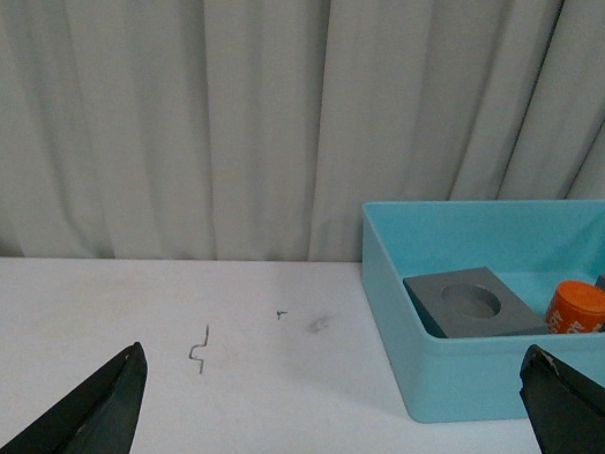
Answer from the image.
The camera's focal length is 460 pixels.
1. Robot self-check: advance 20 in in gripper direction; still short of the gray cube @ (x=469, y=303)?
no
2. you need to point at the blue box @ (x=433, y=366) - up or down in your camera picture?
down
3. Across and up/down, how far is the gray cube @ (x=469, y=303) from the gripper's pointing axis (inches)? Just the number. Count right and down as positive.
[+6.5, +7.2]
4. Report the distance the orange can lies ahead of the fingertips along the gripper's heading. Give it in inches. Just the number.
9.5
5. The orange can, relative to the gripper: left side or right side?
right
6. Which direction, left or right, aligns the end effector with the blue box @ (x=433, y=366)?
right
